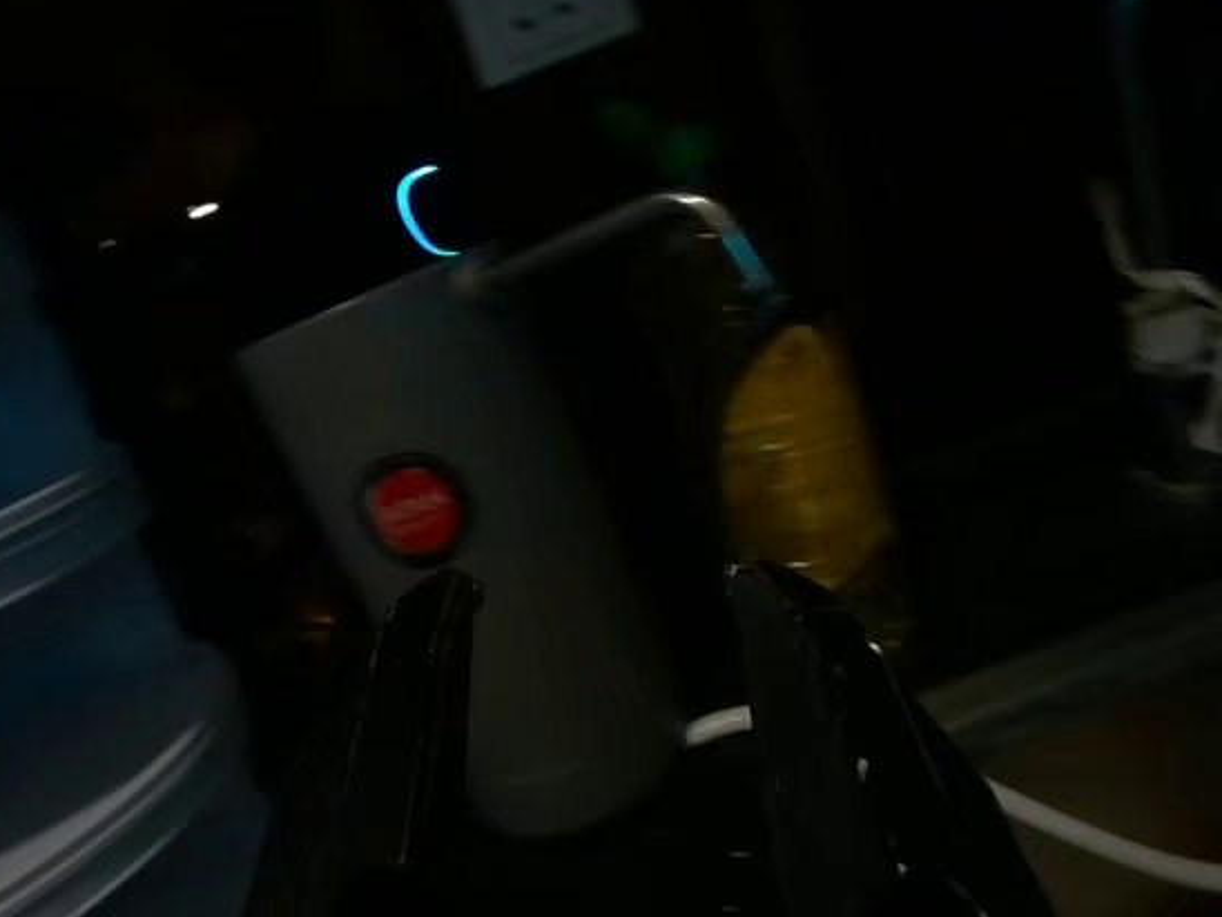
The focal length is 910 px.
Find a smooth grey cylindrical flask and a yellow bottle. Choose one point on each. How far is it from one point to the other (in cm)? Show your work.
Smooth grey cylindrical flask: pixel (554, 605), depth ≈ 36.5 cm
Yellow bottle: pixel (801, 460), depth ≈ 43.1 cm
Gap across the image ≈ 13.2 cm
Depth gap = 43.1 - 36.5 = 6.6 cm
Straight-line distance = √(gap across the image² + depth gap²) = √(13.2² + 6.6²) = 14.8 cm
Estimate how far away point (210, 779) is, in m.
0.332
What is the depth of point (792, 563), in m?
0.443
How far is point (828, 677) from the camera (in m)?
0.081
